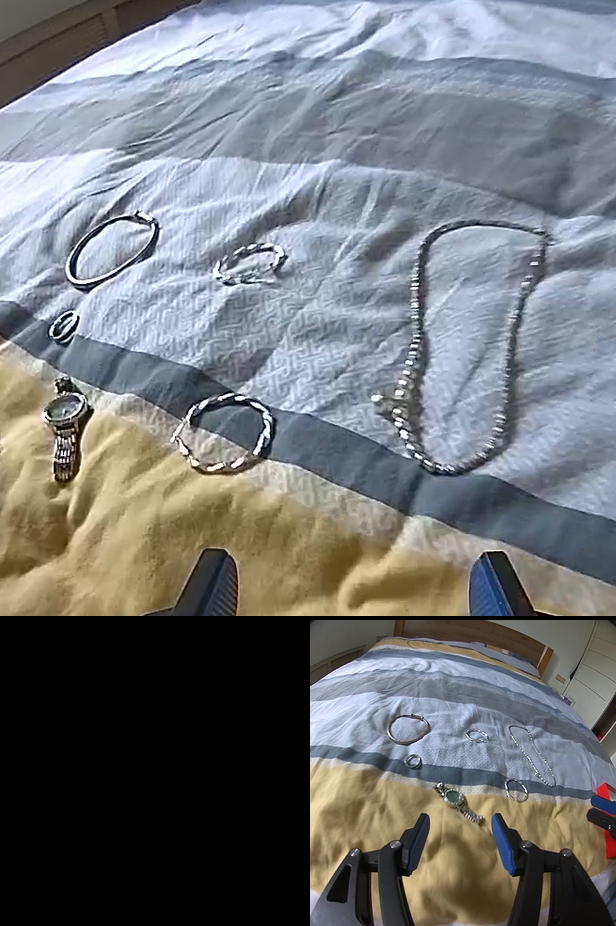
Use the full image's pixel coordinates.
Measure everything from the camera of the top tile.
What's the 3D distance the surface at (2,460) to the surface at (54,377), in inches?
2.1
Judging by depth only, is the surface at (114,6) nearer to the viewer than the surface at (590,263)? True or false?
False
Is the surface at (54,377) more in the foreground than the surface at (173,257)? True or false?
True
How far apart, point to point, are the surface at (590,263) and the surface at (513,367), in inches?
3.3
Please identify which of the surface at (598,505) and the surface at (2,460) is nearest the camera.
surface at (598,505)
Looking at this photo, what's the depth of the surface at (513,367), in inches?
8.9
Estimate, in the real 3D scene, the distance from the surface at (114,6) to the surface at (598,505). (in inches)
75.8
